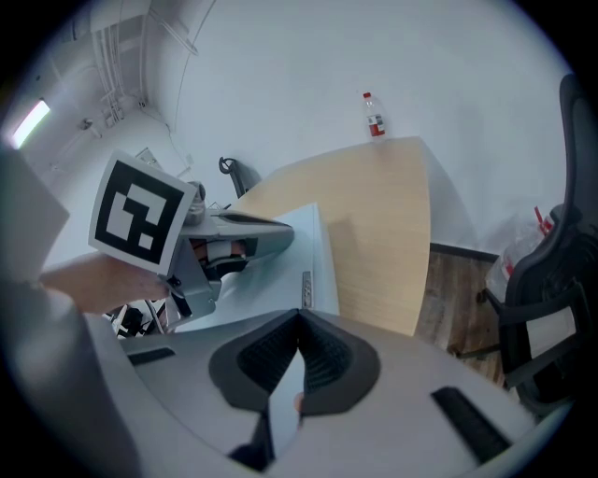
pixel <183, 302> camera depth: 4.6 in
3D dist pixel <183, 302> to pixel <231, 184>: 73.7 in
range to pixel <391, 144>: 18.4 in
